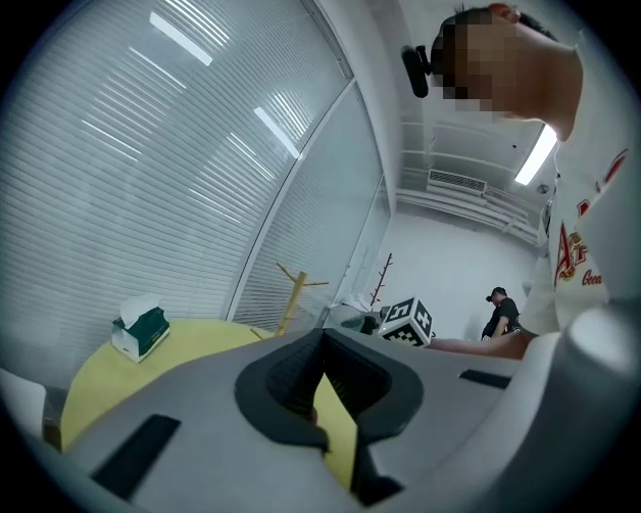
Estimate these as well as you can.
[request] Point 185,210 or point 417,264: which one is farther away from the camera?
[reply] Point 417,264
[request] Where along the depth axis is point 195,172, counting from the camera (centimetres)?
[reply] 36.9 cm
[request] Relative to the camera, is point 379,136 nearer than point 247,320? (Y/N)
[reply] N
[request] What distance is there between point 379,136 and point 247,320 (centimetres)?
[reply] 184.5 cm
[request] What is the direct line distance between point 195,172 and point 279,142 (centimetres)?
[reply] 36.7 cm
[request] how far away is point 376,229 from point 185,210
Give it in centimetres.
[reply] 202.1 cm
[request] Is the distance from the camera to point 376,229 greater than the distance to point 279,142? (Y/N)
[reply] Y
